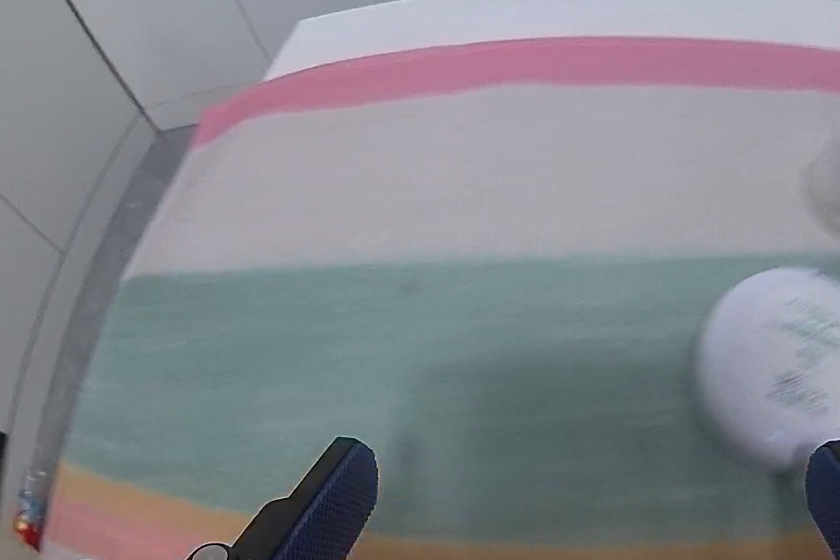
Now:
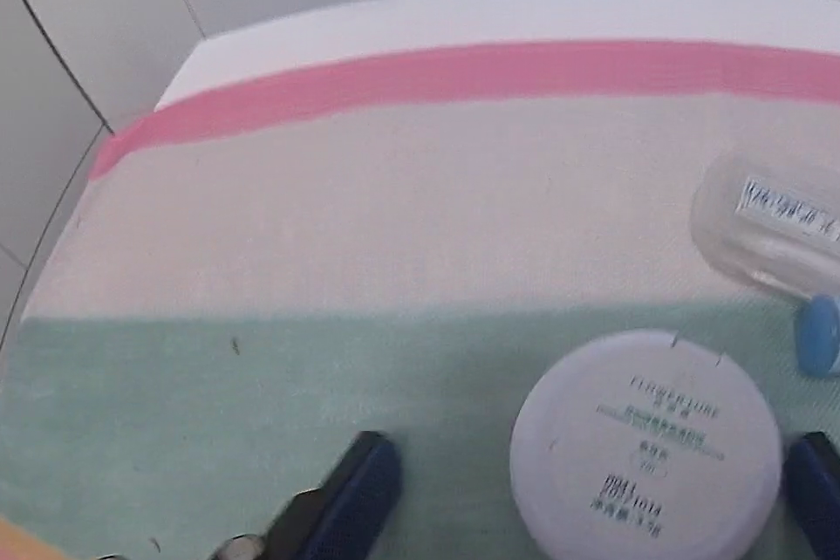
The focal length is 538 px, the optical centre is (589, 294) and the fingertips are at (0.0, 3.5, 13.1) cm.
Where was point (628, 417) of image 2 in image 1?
[787, 331]
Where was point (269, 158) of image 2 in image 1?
[419, 126]
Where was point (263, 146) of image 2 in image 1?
[410, 115]
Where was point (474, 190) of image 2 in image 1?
[628, 161]
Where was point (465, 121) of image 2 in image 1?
[609, 105]
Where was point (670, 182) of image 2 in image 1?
[789, 159]
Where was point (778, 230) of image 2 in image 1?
out of view
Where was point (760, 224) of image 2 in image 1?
out of view
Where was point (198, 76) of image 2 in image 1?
[311, 52]
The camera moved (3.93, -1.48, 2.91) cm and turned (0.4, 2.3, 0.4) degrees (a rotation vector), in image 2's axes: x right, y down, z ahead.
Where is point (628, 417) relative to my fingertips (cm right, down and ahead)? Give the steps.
Match in image 1: (787, 331)
Lens distortion: too large to triangulate
Depth by eye: about 10.6 cm
Right of the camera = (x - centre x) * depth / focal length = (628 - 589) * 10.6 / 538 = 0.8 cm
Down from the camera = (y - centre y) * depth / focal length = (417 - 294) * 10.6 / 538 = 2.4 cm
From the fingertips = (right, down, depth) - fingertips = (0.8, 2.4, 10.6) - (0.0, 3.5, 13.1) = (0.8, -1.1, -2.5) cm
Would the fingertips close on that exact spot? maybe
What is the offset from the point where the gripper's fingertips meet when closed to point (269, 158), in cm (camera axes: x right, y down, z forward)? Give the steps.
Match in image 1: (419, 126)
Lens distortion: too large to triangulate
Depth by eye: about 16.3 cm
Right of the camera: about -11.5 cm
Down from the camera: about -4.9 cm
From the fingertips = (right, down, depth) - fingertips = (-11.5, -4.9, 16.3) - (0.0, 3.5, 13.1) = (-11.5, -8.4, 3.2) cm
Would the fingertips close on that exact spot? no
